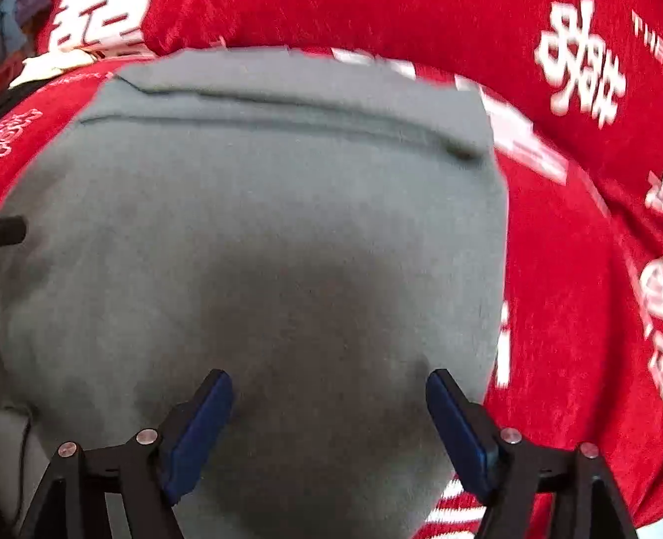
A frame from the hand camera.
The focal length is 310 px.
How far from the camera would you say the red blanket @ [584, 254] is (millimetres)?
184 millimetres
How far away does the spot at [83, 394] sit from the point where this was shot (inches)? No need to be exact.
4 inches
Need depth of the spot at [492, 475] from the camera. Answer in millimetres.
58 millimetres
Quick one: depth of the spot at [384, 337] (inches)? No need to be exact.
5 inches
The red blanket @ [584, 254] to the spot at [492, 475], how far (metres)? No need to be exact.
0.22 metres
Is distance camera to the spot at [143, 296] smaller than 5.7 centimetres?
no
